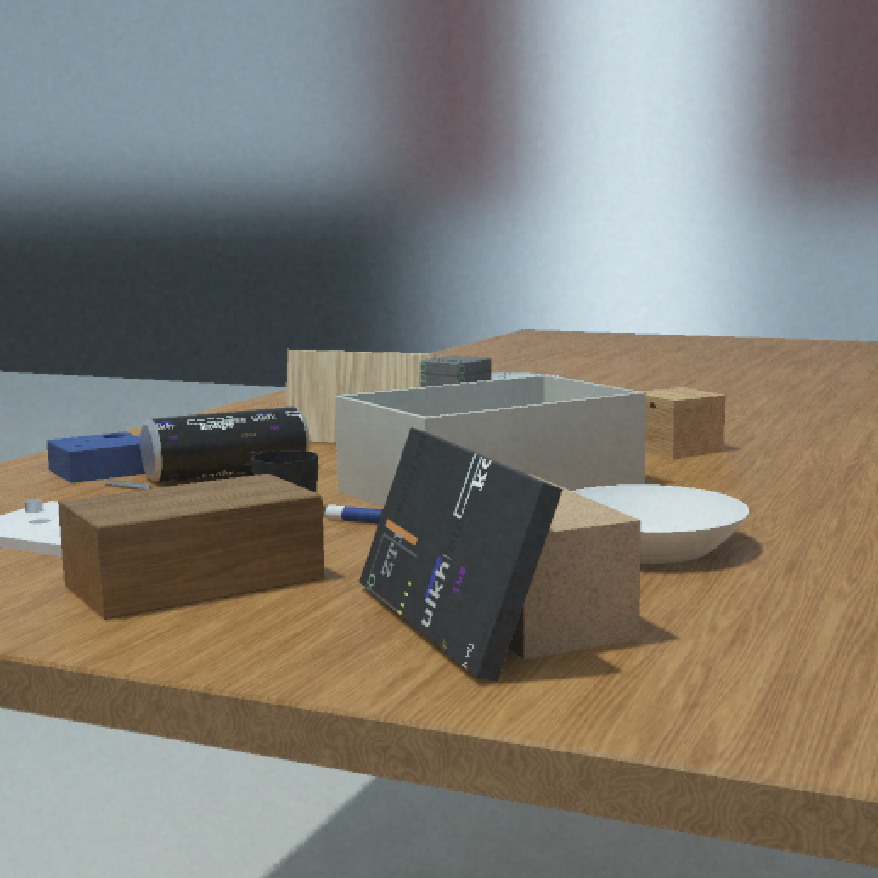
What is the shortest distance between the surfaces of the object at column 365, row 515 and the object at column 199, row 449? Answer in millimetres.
164 millimetres.
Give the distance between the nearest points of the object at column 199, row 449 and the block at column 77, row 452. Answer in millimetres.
11 millimetres.
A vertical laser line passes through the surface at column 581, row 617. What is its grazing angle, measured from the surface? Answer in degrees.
0 degrees.
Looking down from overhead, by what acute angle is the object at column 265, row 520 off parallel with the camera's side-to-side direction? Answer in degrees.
32 degrees.
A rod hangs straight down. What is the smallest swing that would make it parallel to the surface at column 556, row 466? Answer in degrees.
0 degrees.
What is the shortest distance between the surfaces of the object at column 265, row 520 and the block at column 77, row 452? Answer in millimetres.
290 millimetres.
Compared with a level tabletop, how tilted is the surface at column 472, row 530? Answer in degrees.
69 degrees.
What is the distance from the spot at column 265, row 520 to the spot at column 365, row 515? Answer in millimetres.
164 millimetres.
